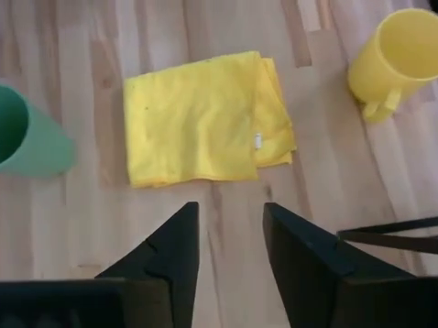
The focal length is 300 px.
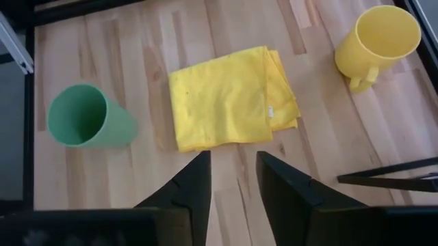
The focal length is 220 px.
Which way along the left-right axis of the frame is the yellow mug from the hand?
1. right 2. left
1.
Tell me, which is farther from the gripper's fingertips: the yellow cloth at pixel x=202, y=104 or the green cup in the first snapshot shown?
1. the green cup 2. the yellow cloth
1.
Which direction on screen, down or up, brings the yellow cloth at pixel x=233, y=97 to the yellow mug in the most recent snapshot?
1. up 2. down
1.
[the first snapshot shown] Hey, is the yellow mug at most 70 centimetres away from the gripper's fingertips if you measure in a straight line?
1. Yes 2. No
1.
